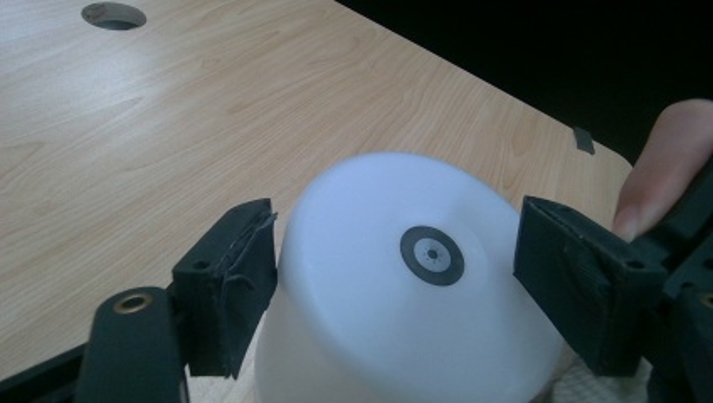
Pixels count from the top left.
<question>Estimate the real-world distance between the surface at <513, 224> and the white cup at <404, 277>.
1) 2.5cm 2) 4.1cm</question>
<answer>2)</answer>
<question>What's the depth of the surface at <644, 180> in this frame?
1) 5.7cm 2) 26.6cm 3) 12.3cm</question>
<answer>3)</answer>
<question>Is the white cup at <404, 277> in front of the surface at <513, 224>, as seen from the camera?
1) No 2) Yes</question>
<answer>2)</answer>
<question>How far away from the viewer does the surface at <686, 153> sit?
1) 11.9cm 2) 6.5cm 3) 3.6cm 4) 2.0cm</question>
<answer>1)</answer>
<question>Which has the lower depth value, the surface at <491, 261> or the surface at <44, 91>?
1) the surface at <44, 91> 2) the surface at <491, 261></question>
<answer>2)</answer>
<question>Report the depth value at the surface at <639, 242>.
1) 25.5cm 2) 7.2cm 3) 11.0cm 4) 16.8cm</question>
<answer>3)</answer>
